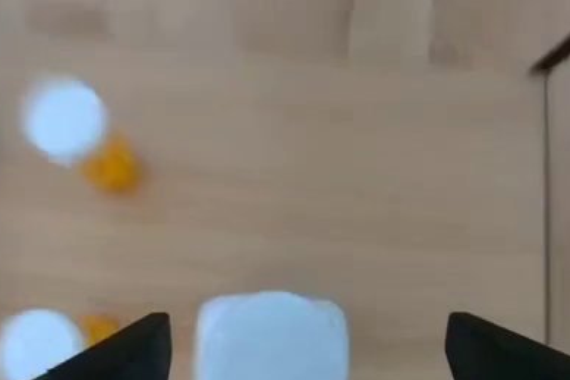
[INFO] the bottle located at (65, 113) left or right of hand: left
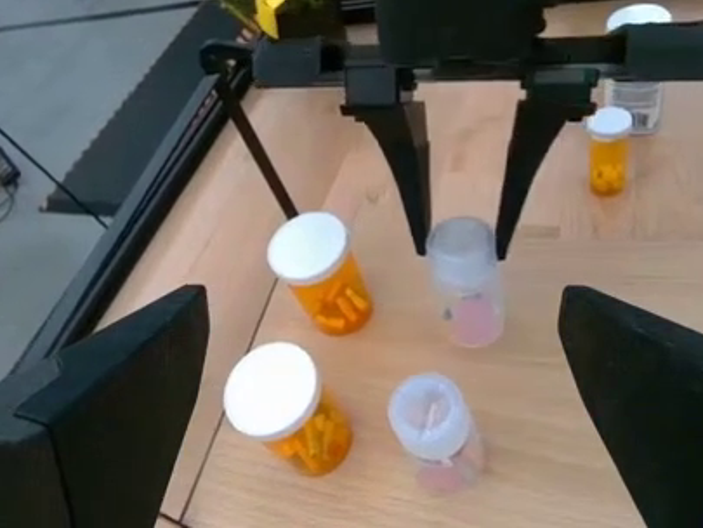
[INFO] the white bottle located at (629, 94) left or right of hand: right
